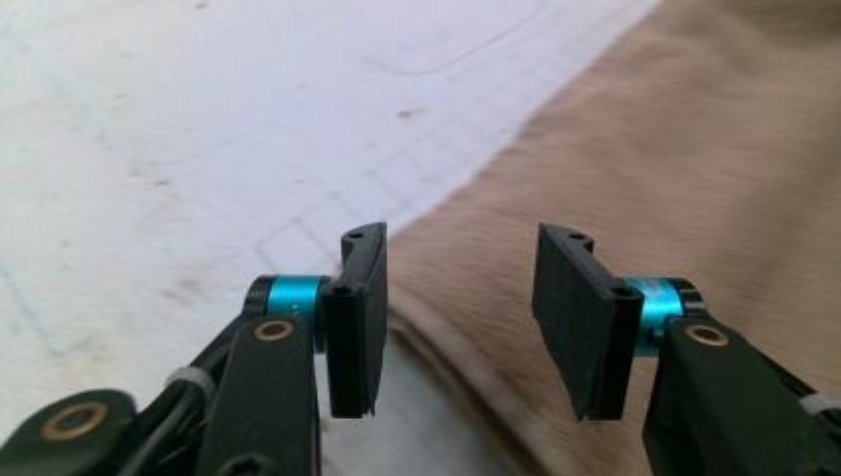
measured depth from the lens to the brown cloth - 212 mm.
